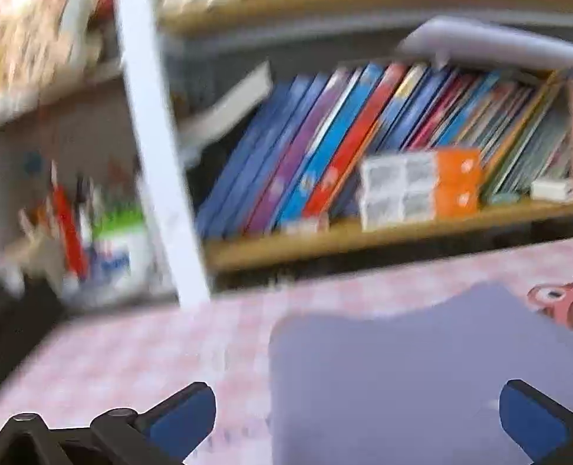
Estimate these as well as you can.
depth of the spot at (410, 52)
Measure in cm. 51 centimetres
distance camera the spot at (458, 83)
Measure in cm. 52 centimetres
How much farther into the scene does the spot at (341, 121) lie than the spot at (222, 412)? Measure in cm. 25 centimetres
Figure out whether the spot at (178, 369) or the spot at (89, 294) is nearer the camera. The spot at (178, 369)
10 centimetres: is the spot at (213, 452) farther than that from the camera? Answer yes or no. Yes
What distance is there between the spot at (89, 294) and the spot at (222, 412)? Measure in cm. 39 centimetres
